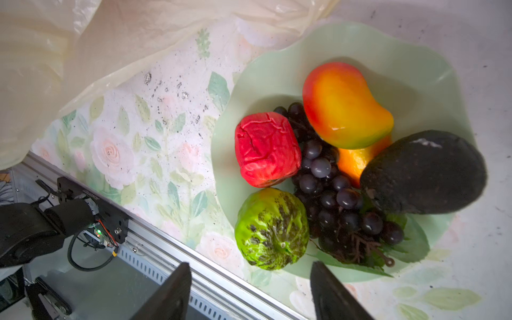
Starting at the green leaf in the picture, which direction, left or right, leads horizontally to the bright green fruit located at (271,230)?
=> left
If the image is revealed gradually from the bottom up, which of the bright green fruit located at (271,230) or the wrinkled red apple appears first?
=> the bright green fruit
If the fruits had been mistakenly moved to exactly where the green leaf is, which way would it need to go back in the image, left or right?
=> left
